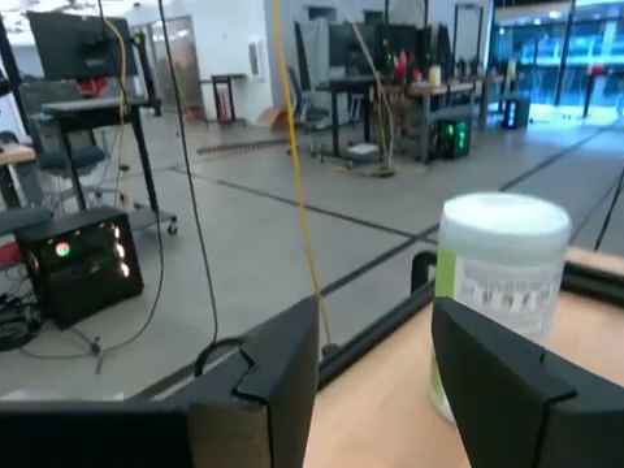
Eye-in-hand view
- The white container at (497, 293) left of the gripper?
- no
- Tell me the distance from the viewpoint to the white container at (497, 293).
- 0.341 m from the camera.
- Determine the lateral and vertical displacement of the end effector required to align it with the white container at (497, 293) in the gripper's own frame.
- You'd move 0.121 m to the right and 0.103 m down.
